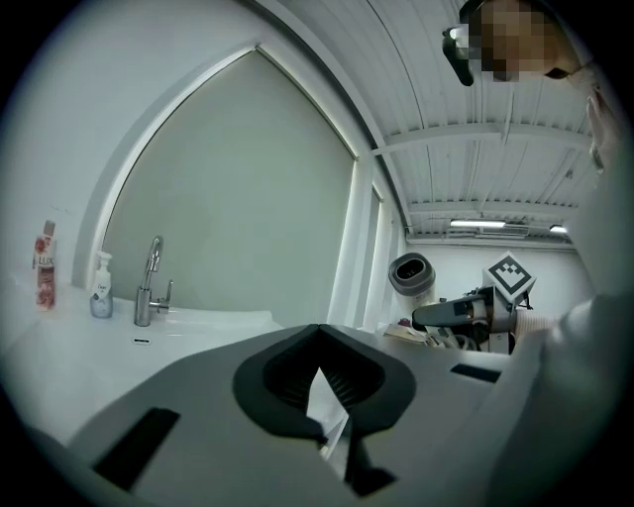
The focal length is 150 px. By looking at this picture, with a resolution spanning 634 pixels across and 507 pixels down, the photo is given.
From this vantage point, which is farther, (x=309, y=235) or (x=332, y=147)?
(x=332, y=147)

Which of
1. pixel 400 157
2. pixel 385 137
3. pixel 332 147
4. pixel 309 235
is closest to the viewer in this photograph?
pixel 309 235

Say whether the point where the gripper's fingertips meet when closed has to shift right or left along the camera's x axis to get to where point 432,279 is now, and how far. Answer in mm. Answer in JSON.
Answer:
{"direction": "right", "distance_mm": 165}

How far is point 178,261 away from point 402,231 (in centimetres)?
370.6

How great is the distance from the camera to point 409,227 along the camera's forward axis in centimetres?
315.3

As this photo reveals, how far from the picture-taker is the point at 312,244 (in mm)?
1122

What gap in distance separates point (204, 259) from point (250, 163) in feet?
1.79

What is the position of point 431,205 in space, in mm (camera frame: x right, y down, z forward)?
(2199, -941, 2388)

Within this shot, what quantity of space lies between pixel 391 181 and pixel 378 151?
2.621 ft

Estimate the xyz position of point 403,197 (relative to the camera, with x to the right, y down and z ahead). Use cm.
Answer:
(148.2, -97.3, 225.7)

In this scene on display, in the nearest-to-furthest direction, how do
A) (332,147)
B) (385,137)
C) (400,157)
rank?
(332,147), (385,137), (400,157)

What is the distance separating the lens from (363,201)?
4.830 feet

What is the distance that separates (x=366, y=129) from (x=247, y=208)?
174.3 cm

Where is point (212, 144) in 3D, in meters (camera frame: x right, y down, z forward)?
(-0.497, -0.527, 0.530)

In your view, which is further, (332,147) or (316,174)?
(332,147)

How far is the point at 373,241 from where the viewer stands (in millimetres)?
2195

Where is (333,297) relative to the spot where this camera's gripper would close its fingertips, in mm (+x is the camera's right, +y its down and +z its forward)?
(150, 362, 1285)

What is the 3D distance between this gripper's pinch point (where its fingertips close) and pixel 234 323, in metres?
0.60

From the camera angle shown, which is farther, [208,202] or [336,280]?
[336,280]

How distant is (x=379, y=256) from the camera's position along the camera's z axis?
86.65 inches

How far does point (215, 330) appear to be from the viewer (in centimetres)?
46.1

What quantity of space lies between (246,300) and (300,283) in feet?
1.35

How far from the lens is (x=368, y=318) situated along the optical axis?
2.10 metres

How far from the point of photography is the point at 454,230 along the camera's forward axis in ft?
9.51

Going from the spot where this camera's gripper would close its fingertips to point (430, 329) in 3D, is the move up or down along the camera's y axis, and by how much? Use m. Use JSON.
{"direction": "down", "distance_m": 0.065}

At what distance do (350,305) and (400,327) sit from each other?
3.813 feet

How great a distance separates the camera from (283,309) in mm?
936
